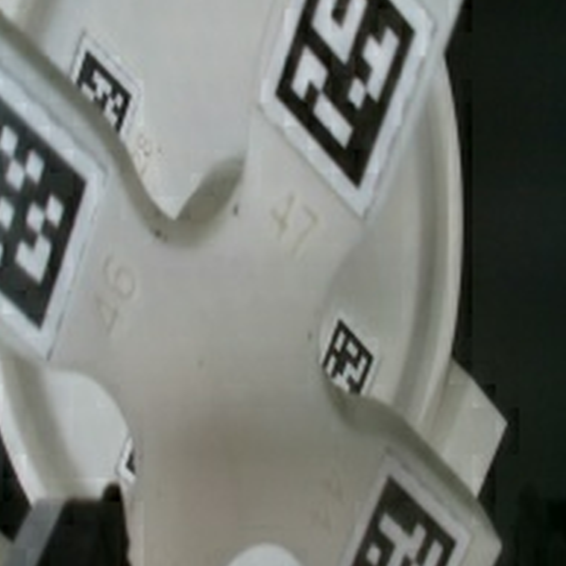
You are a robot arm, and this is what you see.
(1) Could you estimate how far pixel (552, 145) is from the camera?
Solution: 8.7 inches
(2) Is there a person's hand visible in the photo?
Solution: No, no hand is visible.
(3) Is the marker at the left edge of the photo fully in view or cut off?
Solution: It is cut off by the edge of the photo.
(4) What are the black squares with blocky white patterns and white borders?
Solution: They are printed fiducial markers, similar to AprilTags.
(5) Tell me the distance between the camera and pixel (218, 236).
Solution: 3.6 inches
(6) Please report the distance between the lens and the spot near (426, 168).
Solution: 8.3 inches
